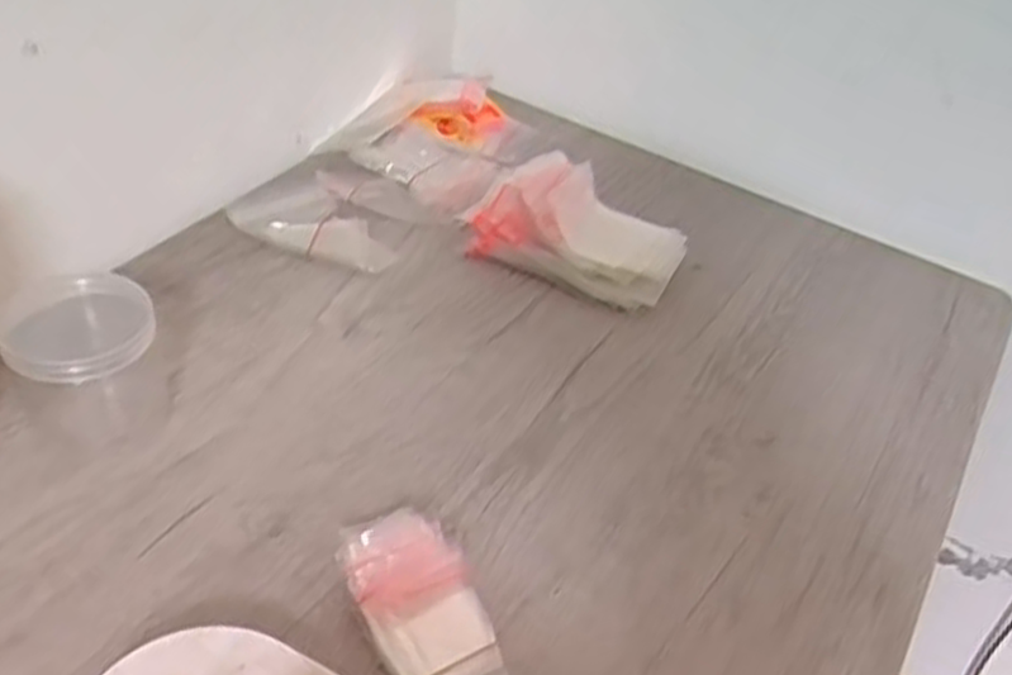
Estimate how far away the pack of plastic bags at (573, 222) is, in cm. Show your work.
Edges: (489, 190), (680, 264)
Actual size ≈ 18.9 cm
Size in the image = √((680 - 489)² + (264 - 190)²) = 205 px
Focal length ≈ 940 px
Depth = focal length · actual size / size in the image = 940 · 18.9 / 205 = 86.7 cm
